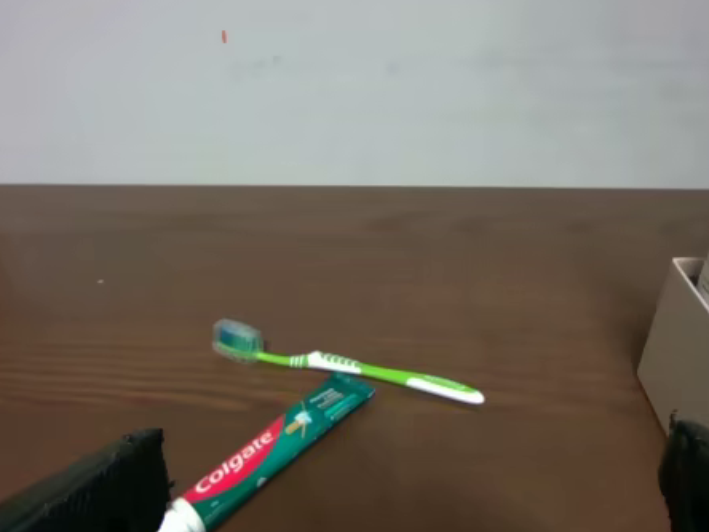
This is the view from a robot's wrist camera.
closer to camera (the point at (225, 504) vs the point at (313, 369)): The point at (225, 504)
depth difference (the point at (211, 200) farther than the point at (257, 395)): 26.7cm
which nearer the point at (607, 202) or the point at (548, 310): The point at (548, 310)
depth to the point at (299, 195): 61.4cm
